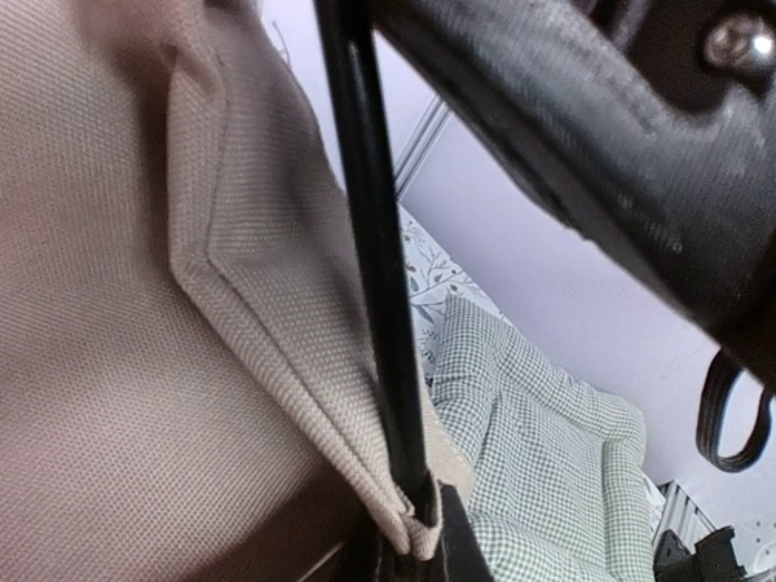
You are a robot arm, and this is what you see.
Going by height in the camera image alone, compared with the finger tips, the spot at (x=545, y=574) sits lower.
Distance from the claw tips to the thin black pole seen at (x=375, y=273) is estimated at 0.061 m.
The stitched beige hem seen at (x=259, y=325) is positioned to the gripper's left.
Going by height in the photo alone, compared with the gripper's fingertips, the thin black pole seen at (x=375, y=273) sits higher.
